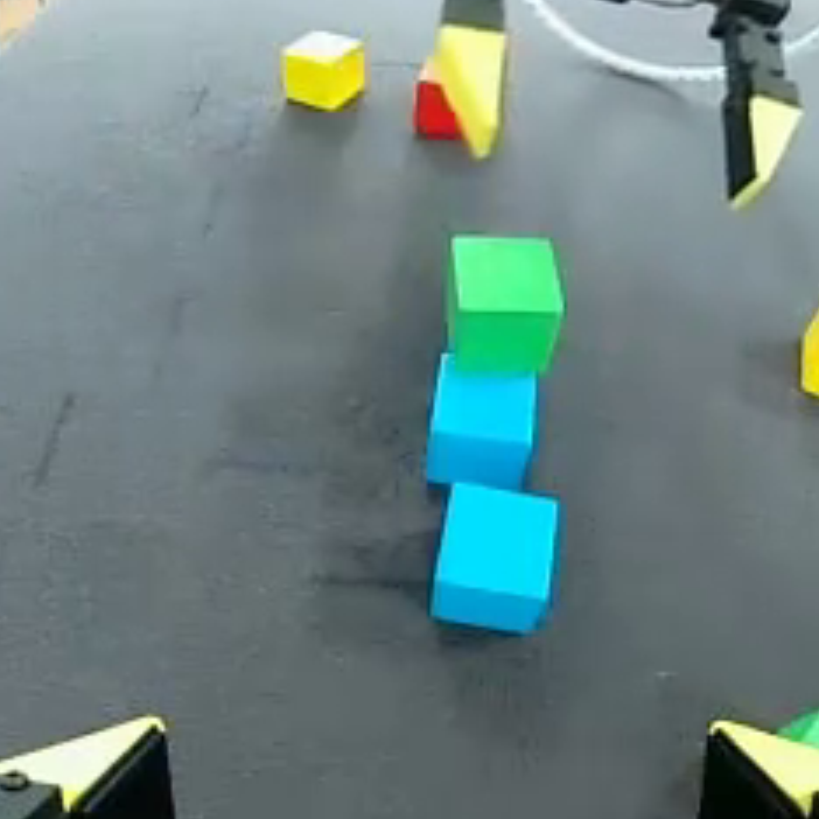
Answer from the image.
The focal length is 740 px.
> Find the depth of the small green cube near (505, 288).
0.207 m.
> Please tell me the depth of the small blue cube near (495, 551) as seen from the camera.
0.197 m.
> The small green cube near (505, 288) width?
0.032 m.
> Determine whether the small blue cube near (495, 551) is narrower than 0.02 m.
No.
